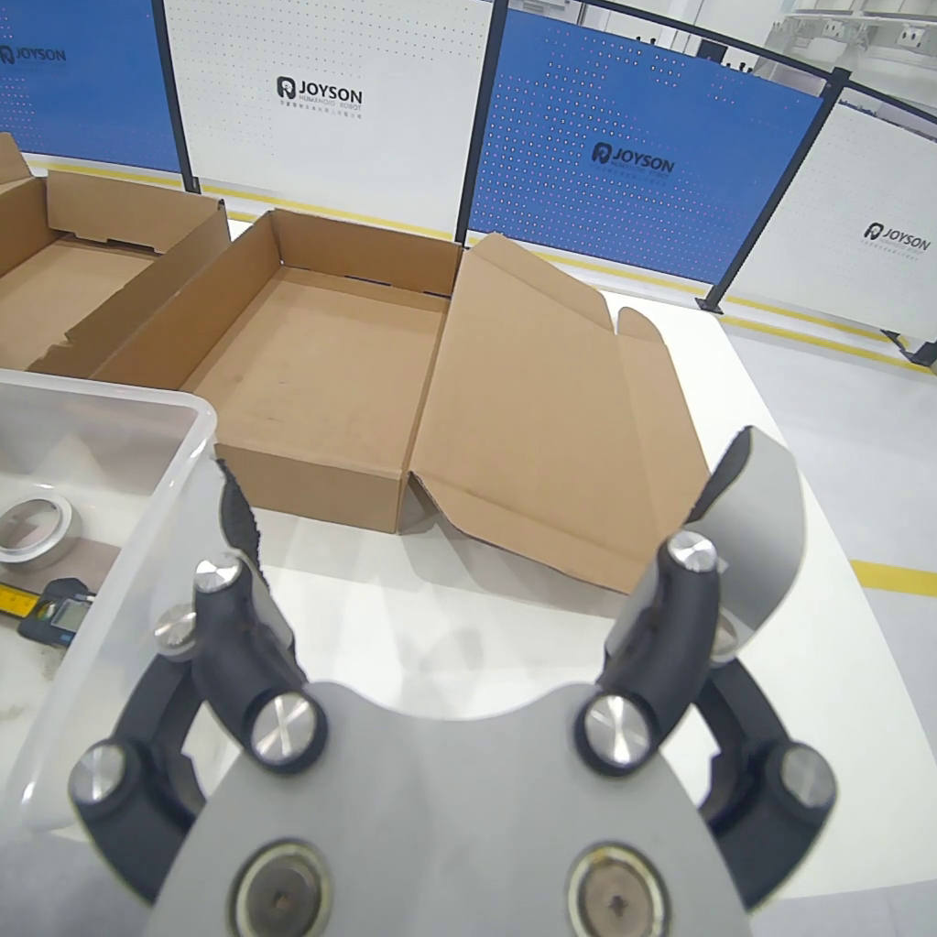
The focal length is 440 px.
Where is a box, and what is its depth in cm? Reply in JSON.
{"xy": [354, 367], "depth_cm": 41.1}
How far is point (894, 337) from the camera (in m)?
2.504
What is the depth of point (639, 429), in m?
0.409
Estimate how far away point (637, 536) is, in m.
0.322
